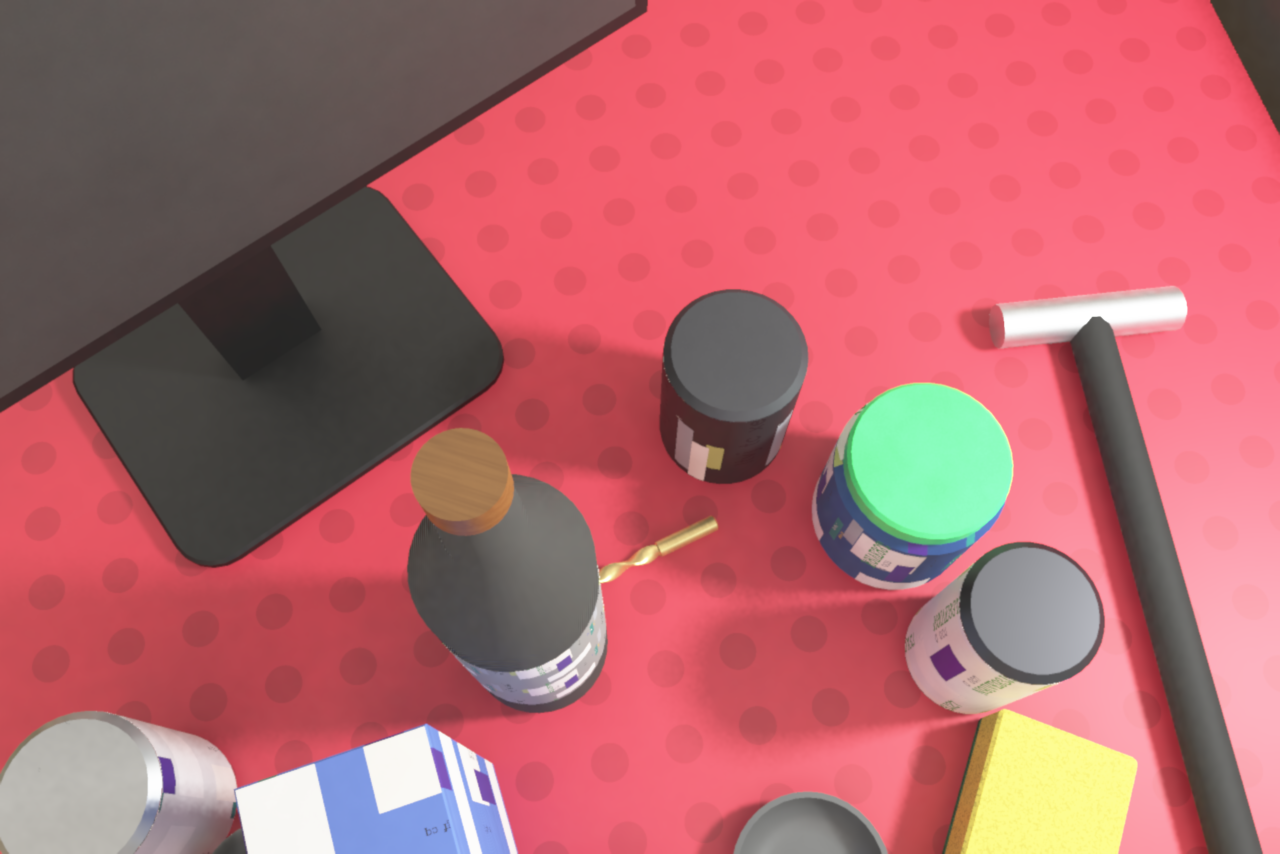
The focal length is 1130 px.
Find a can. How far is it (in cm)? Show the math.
Location: (1005, 629)
Opposite edges: (976, 561), (1029, 694)
Apparent size = sqrt((1029 - 976)^2 + (694 - 561)^2) = 143 px
Real size ≈ 6.3 cm
Depth = focal length * real size / apparent size = 1130 * 6.3 / 143 = 49.8 cm
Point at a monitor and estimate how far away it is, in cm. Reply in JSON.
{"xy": [193, 207], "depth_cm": 51.6}
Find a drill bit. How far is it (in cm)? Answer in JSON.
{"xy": [661, 548], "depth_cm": 63.9}
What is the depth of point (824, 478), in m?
0.610
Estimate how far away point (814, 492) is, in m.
0.649
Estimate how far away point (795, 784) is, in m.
0.603
